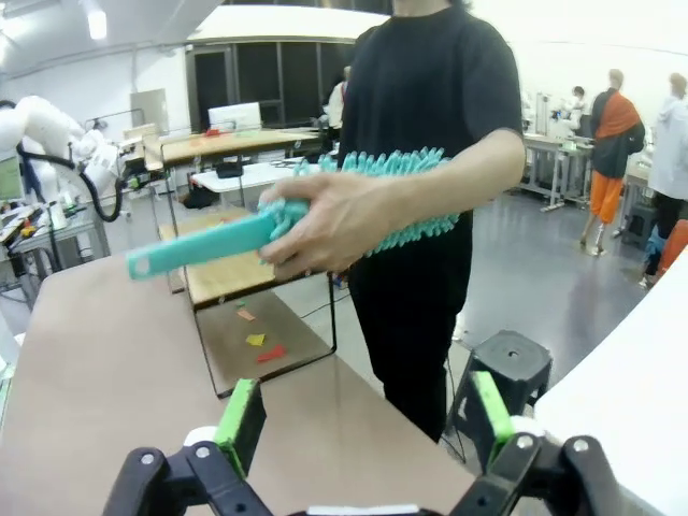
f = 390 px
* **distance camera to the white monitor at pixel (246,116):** 4.017 meters
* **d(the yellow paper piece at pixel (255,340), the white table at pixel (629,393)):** 0.636 meters
